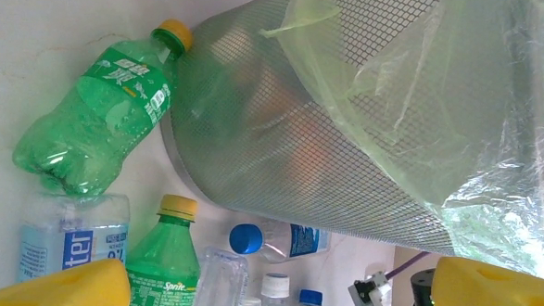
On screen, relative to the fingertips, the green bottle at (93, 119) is higher.
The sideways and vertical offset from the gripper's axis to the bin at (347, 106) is 3.7 cm to the right and 0.5 cm up.
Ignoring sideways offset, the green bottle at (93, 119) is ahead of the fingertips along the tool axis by 14.8 cm.
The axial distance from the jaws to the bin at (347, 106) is 11.4 cm.
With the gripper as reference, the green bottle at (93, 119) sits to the left.
